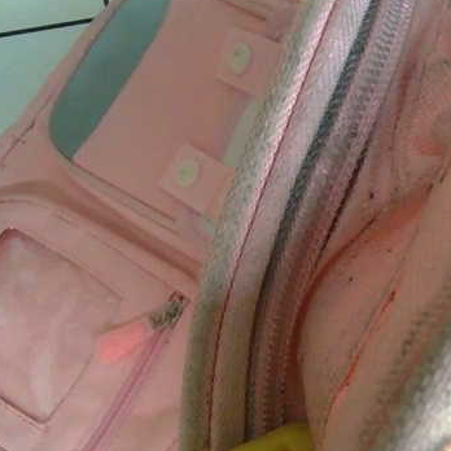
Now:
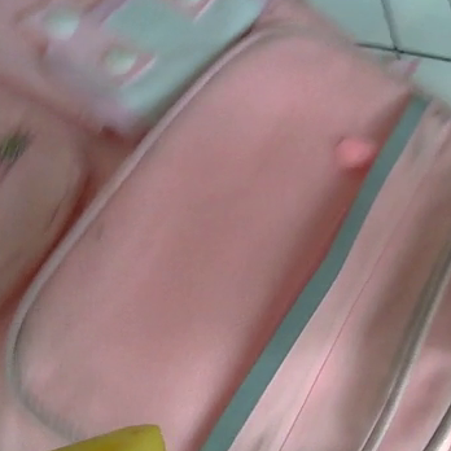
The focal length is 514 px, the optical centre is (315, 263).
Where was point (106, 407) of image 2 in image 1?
out of view
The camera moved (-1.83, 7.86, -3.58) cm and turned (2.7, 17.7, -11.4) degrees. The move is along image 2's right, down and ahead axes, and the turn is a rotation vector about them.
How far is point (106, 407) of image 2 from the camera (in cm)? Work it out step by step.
Same point in image 1: out of view, so can't triangulate
Depth by eye ≈ 19.4 cm
